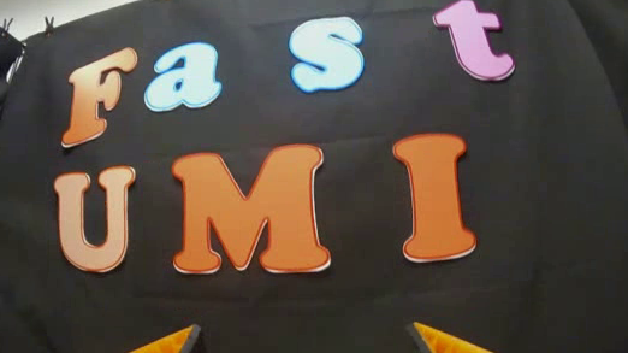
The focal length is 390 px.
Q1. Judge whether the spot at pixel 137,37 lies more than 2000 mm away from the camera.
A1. no

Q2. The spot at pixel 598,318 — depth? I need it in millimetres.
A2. 627 mm

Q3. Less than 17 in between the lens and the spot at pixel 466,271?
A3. no

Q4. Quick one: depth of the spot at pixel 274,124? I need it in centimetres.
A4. 82.6 cm

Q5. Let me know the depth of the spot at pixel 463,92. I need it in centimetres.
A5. 79.3 cm

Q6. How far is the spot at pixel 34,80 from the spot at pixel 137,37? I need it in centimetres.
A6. 42.1 cm

